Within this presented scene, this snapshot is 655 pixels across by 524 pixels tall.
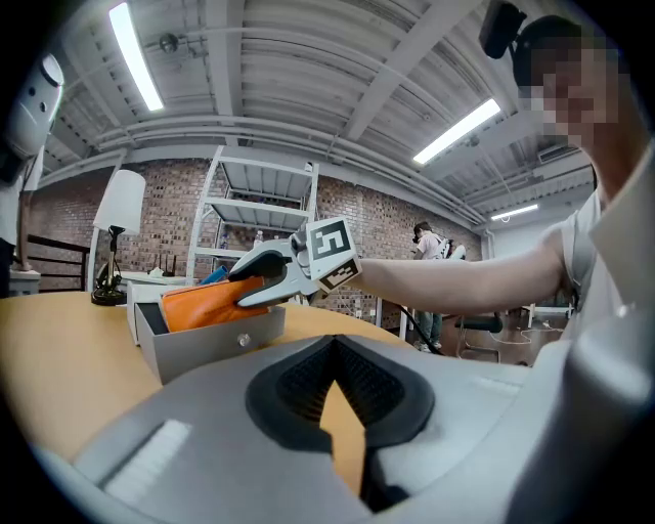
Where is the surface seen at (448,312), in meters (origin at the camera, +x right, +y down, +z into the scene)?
(0.193, 0.086, 0.207)

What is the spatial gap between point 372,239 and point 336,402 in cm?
241.0

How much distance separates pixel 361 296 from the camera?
2170 mm

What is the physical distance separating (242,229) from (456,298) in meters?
1.875

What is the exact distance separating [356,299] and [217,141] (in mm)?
3098

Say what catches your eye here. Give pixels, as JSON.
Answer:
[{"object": "pack", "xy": [200, 304]}]

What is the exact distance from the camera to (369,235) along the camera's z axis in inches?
93.94

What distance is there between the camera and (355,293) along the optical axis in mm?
2149

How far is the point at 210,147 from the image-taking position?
1596 mm

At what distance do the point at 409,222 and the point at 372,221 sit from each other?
35.71 inches

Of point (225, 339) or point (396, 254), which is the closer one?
point (225, 339)

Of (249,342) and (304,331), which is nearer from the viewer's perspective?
(249,342)

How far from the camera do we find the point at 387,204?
101.58 inches

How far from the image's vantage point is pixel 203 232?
58.73 inches

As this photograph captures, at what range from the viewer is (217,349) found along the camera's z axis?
151mm

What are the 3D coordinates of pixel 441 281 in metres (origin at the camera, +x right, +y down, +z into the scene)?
(0.175, 0.035, 0.210)

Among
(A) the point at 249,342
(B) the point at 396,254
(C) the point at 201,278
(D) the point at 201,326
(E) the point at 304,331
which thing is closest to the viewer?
(D) the point at 201,326

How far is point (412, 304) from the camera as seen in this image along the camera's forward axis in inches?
9.49
